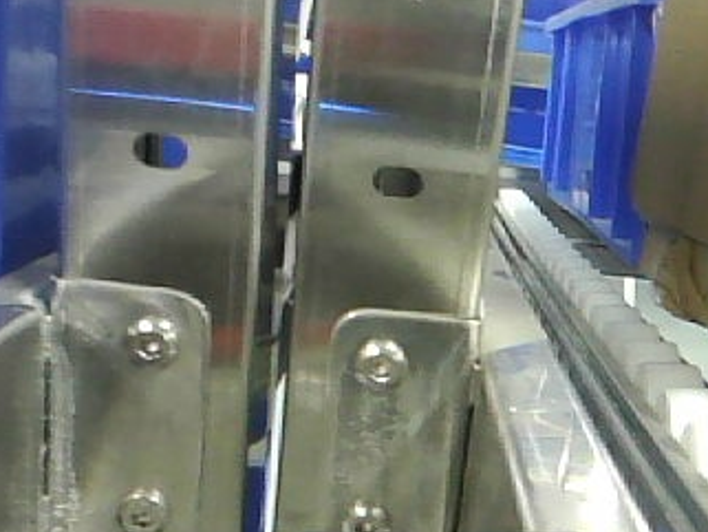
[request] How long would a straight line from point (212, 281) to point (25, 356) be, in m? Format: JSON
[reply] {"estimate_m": 0.047}
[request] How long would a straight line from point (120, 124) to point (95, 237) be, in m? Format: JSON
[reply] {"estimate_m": 0.028}
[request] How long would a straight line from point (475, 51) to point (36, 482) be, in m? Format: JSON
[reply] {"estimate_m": 0.151}
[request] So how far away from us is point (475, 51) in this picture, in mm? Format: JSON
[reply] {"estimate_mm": 252}
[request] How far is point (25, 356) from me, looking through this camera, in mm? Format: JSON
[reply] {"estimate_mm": 262}
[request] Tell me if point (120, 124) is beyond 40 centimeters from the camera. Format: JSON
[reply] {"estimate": false}
